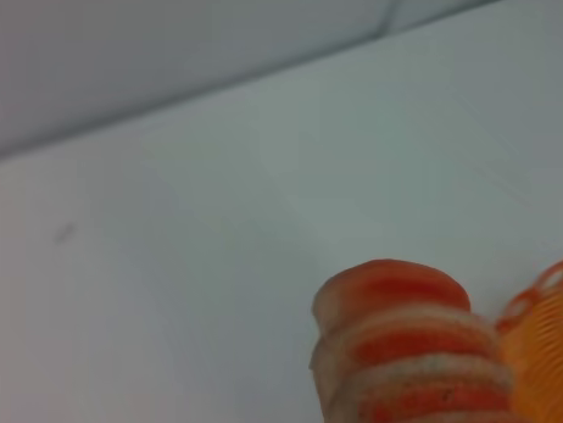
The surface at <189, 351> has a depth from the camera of 34.0 cm.
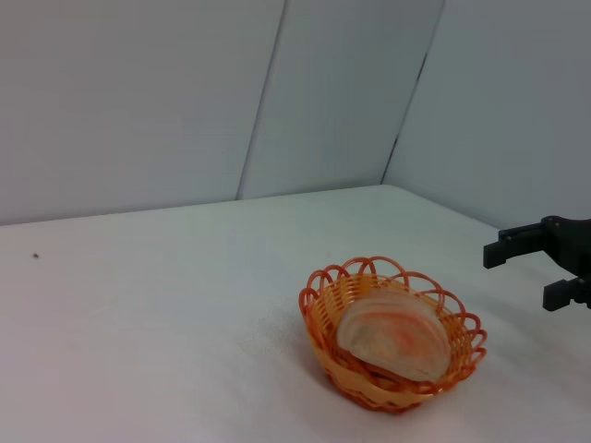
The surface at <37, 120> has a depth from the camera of 43.5 cm.
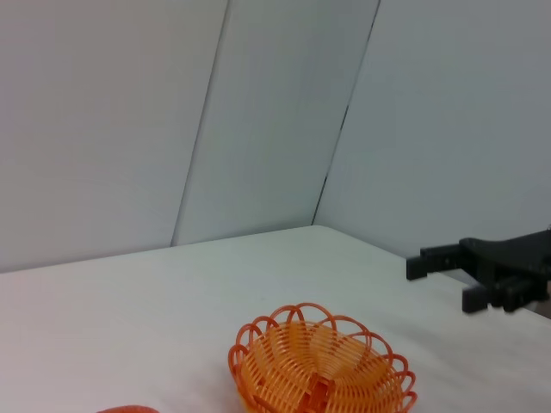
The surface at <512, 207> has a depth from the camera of 80.0 cm.
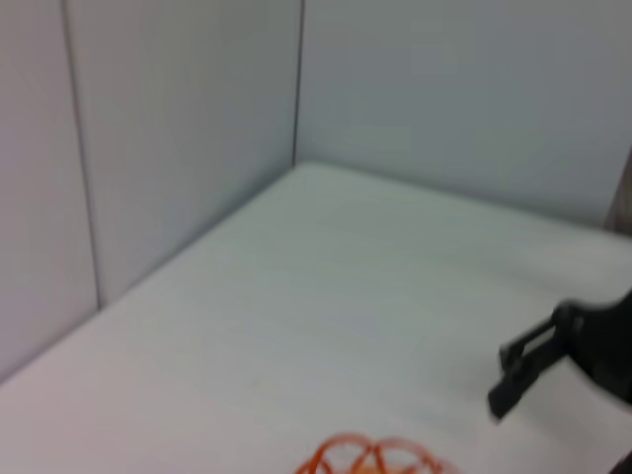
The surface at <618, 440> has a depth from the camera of 41.5 cm.
